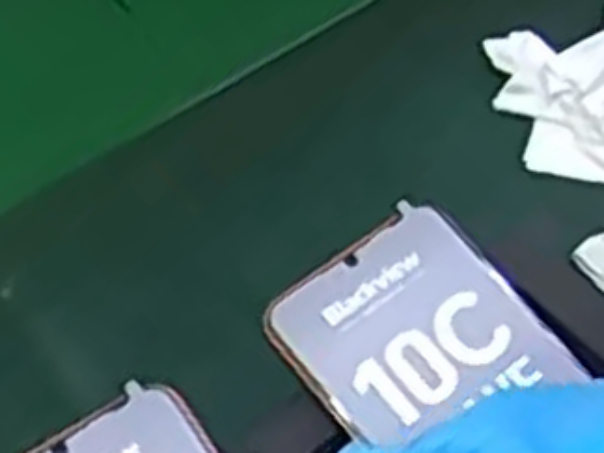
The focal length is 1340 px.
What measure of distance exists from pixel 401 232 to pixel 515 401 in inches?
4.19

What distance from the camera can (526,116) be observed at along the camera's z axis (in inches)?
23.29

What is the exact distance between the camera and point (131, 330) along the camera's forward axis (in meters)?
0.543

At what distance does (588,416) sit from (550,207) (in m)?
0.211

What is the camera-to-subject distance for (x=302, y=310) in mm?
448

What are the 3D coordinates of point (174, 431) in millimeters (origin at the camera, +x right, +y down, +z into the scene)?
(-39, 64, 426)

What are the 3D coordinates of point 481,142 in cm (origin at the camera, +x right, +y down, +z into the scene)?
(7.8, -3.6, 58.0)

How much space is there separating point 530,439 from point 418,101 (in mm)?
255

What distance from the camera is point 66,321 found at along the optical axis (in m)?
0.549

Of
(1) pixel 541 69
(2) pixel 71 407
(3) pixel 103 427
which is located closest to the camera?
(3) pixel 103 427

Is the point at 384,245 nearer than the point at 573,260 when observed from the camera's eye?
Yes

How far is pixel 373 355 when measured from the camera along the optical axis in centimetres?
44.3

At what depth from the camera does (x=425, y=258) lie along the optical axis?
0.460 metres

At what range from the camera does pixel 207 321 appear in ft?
1.769

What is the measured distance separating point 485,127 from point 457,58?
42 millimetres

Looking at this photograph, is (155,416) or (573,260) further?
(573,260)

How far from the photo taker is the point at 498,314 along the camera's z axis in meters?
0.453

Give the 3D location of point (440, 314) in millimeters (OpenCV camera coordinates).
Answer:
(47, 30, 451)

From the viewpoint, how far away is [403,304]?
452 millimetres

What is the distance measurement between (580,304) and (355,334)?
0.134m

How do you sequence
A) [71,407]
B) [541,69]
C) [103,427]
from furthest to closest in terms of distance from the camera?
[541,69], [71,407], [103,427]

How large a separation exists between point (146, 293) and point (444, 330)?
0.147 m
